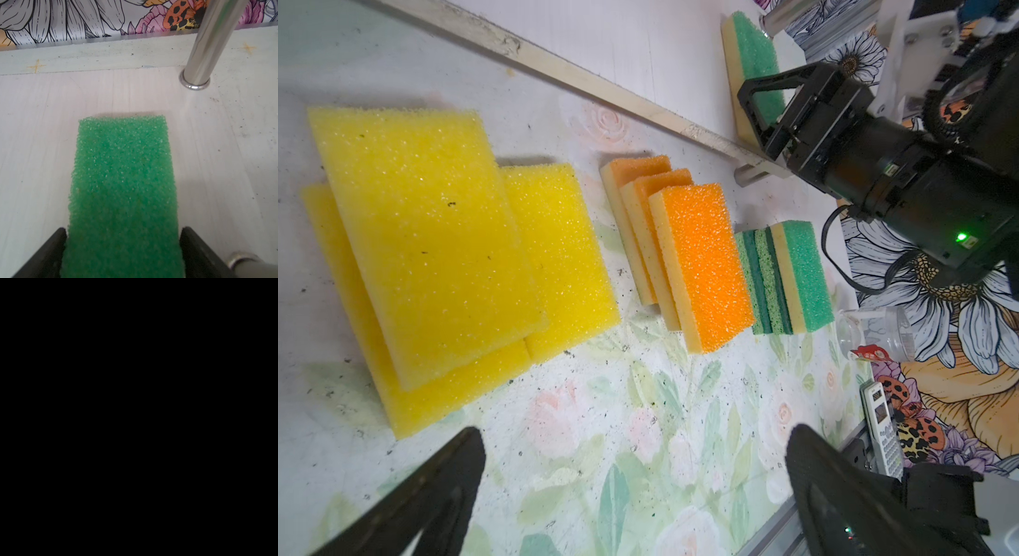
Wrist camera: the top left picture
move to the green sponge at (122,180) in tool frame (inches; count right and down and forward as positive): +0.0, -1.0, +0.7
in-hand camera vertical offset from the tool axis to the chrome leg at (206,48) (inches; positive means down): -3.9
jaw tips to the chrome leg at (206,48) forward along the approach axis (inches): 3.4
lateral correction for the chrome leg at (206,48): right
